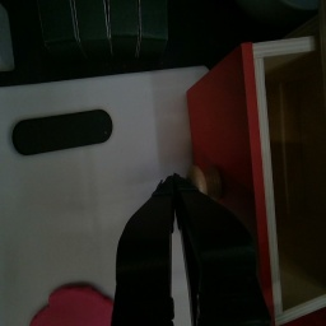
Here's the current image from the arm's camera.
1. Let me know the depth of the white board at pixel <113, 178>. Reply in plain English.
Relative to the camera, the white board at pixel <113, 178> sits at a depth of 18.1 cm.
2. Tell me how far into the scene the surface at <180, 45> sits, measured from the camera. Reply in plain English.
The camera sees the surface at <180, 45> at a depth of 19.2 cm.
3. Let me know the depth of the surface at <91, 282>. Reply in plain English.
The surface at <91, 282> has a depth from the camera of 18.0 cm.
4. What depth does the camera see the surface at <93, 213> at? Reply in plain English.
The camera is separated from the surface at <93, 213> by 18.0 cm.
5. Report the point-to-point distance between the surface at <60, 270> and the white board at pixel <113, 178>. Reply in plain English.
A string stretched from the surface at <60, 270> to the white board at pixel <113, 178> would measure 7.7 cm.
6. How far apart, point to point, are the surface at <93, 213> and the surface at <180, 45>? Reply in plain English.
The 3D distance between the surface at <93, 213> and the surface at <180, 45> comes to 14.4 cm.
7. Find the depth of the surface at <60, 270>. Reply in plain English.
The surface at <60, 270> sits 17.5 cm from the camera.
